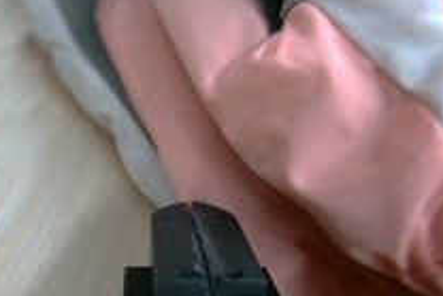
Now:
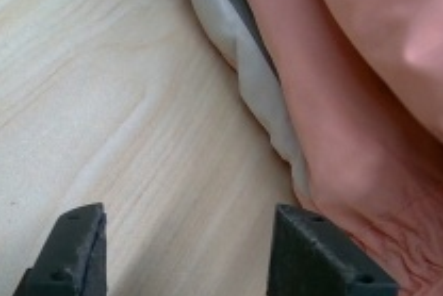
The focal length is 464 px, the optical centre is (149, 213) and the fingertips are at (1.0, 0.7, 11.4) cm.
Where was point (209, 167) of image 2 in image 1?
[97, 266]
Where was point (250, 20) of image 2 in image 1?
[119, 88]
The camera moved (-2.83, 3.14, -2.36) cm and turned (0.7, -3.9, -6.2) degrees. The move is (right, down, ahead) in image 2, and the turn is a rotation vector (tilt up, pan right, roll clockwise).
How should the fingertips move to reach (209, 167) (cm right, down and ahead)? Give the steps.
Same point in image 1: (97, 266)
Lens distortion: small
Without the rotation = (97, 266) rotated by (-0.7, 3.9, 6.2) degrees = (123, 267)
Disparity in y = 267 − 167 = 100 px
Pixels from centre = 267 − 213 = 54 px
Depth = (focal length × move down − pixels from centre × move ahead) / disparity = (464 × 3.14 − 54 × (-2.36)) / 100 = (1456.96 − (-127.44)) / 100 = 1584.4 / 100 = 15.8 cm
Right of the camera = (x − centre x) × depth / focal length = (209 − 149) × 15.8 / 464 = 2.0 cm
Down from the camera = (y − centre y) × depth / focal length = (167 − 213) × 15.8 / 464 = -1.6 cm
Offset = (right, down, depth) − fingertips = (2.0, -1.6, 15.8) − (1.0, 0.7, 11.4) = (1.0, -2.3, 4.4) cm
Between the fingers? no
